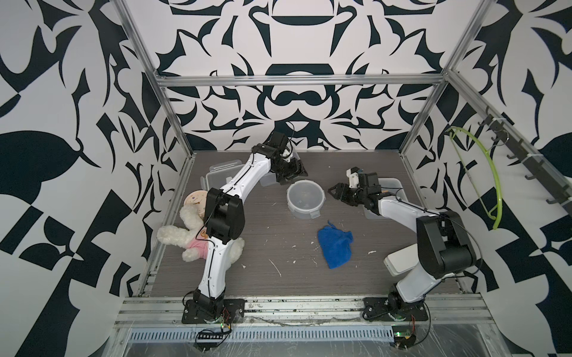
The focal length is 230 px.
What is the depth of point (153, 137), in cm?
95.7
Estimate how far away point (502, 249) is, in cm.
71.4
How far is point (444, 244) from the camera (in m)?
0.48
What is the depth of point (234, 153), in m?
1.24
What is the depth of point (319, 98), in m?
1.03
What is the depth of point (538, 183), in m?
0.58
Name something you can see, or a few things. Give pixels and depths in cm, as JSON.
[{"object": "clear rectangular lunch box lid", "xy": [216, 172], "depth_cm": 113.0}, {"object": "blue microfiber cloth", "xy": [336, 243], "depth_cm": 85.9}, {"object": "green bow saw", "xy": [498, 222], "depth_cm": 68.0}]
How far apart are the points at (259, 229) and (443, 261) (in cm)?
64.9
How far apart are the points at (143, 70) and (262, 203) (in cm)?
72.1
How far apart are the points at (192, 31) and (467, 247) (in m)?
1.04
